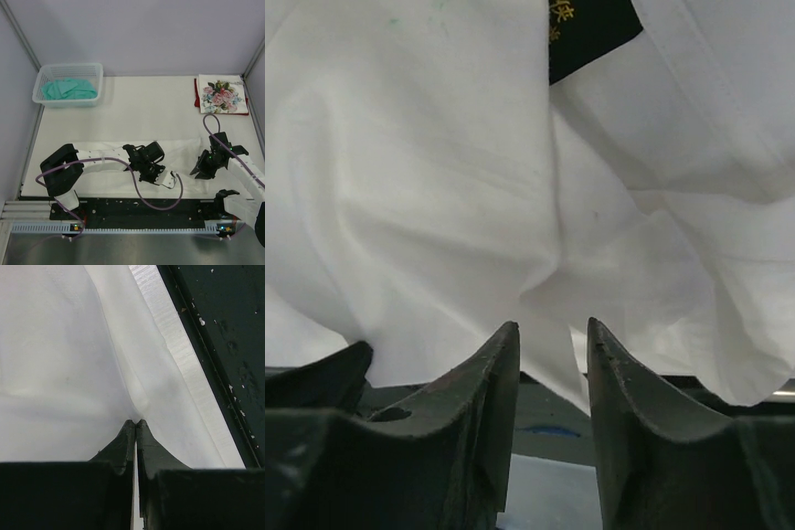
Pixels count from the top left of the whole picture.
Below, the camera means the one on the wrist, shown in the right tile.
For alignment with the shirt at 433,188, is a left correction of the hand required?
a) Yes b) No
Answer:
a)
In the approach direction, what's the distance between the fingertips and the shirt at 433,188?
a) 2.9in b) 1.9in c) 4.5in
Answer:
b)
